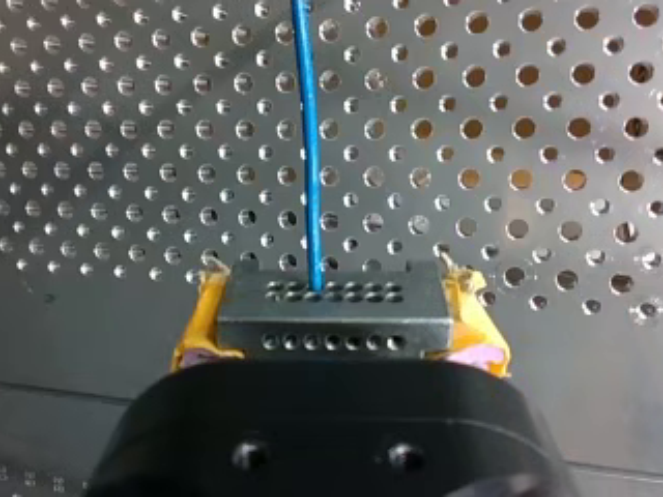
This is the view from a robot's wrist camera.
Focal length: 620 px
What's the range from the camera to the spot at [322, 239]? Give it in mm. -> 301 mm or so.
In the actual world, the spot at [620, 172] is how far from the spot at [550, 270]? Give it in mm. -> Straight line: 49 mm.
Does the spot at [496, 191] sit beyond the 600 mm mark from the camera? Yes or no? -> no
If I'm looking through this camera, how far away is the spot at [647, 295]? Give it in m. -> The spot at [647, 295] sits about 0.259 m away.
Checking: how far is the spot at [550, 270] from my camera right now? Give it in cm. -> Around 27.0 cm.
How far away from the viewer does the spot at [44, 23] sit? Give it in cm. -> Somewhere near 32.8 cm.
